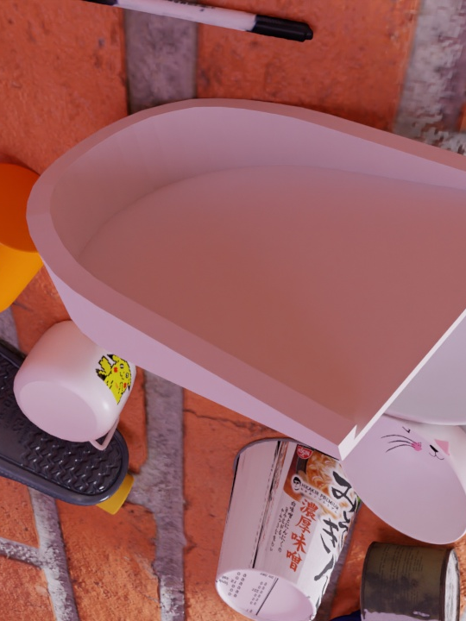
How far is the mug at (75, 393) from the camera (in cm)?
69.3
